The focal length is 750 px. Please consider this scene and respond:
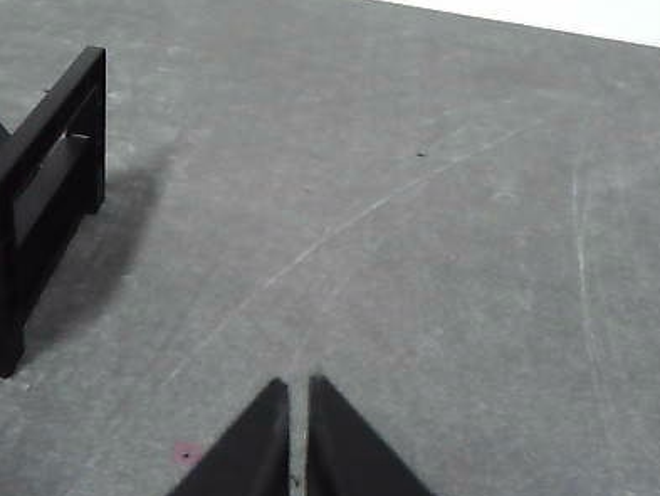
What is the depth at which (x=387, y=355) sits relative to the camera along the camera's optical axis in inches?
12.24

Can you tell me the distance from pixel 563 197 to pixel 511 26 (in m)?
0.312

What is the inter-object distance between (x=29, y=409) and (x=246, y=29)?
1.306 ft

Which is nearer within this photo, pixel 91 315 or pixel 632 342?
pixel 91 315

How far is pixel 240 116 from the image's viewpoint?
0.460 meters

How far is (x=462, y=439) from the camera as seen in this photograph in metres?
0.282

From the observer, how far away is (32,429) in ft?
0.821

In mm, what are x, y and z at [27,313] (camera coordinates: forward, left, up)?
(280, 113, -24)

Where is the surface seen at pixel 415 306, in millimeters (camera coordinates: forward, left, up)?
(340, -38, -26)

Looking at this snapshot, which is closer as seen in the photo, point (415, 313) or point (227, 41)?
point (415, 313)

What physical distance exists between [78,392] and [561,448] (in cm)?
17.7

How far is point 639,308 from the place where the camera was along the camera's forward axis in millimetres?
369

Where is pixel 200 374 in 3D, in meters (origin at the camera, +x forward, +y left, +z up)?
(0.283, 0.048, -0.047)

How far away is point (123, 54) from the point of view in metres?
0.504

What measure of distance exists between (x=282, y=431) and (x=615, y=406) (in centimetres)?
24.4

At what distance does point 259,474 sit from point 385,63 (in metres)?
0.514

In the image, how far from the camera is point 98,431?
0.255 meters

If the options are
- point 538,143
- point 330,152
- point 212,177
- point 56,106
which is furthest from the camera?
point 538,143

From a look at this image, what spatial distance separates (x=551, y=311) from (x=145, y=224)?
19.3cm

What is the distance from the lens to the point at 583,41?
70.2 cm

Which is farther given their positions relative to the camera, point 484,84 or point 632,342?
point 484,84

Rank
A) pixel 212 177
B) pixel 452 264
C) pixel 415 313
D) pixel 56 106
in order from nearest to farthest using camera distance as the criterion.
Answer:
pixel 56 106
pixel 415 313
pixel 452 264
pixel 212 177

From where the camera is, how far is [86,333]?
0.289 meters
